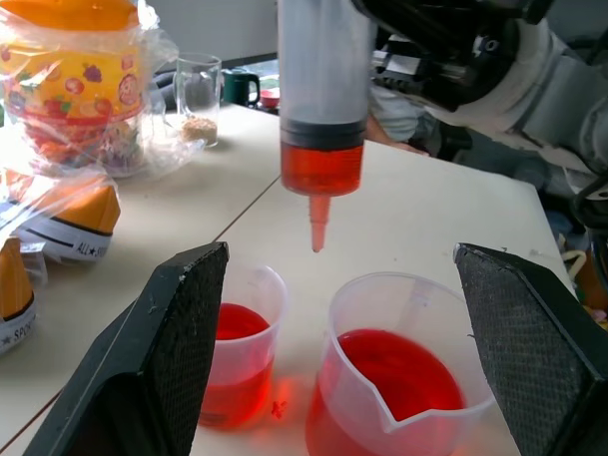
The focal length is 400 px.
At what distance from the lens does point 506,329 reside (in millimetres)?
77

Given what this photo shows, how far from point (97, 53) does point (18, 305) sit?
0.846 feet

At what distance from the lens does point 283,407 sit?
272 millimetres

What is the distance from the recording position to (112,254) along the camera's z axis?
0.37 meters

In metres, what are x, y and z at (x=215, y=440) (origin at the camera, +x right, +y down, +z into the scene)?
(-0.056, 0.134, 0.246)

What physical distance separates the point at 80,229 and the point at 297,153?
22.5 cm

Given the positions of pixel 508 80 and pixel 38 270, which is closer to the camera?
pixel 508 80

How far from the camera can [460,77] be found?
180 millimetres

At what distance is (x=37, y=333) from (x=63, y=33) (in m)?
0.28

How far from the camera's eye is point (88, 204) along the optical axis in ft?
1.03

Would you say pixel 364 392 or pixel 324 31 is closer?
pixel 324 31

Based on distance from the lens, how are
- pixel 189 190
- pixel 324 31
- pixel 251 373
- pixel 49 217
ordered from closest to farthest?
pixel 324 31 < pixel 251 373 < pixel 49 217 < pixel 189 190

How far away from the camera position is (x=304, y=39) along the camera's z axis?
0.15m

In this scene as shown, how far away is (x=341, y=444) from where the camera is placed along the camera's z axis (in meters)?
0.21

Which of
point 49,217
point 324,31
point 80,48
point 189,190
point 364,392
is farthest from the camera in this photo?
point 189,190

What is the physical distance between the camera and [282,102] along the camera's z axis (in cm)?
17.1

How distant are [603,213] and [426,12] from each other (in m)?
0.20

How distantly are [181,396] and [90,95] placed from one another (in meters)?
0.42

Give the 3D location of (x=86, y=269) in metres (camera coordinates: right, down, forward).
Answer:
(-0.191, 0.037, 0.345)

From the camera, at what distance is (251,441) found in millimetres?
249

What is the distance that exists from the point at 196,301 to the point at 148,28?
1.560 feet

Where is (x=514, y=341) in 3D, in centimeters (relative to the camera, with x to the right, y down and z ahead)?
(4.0, 2.2, 7.4)

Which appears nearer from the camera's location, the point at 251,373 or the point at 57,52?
the point at 251,373
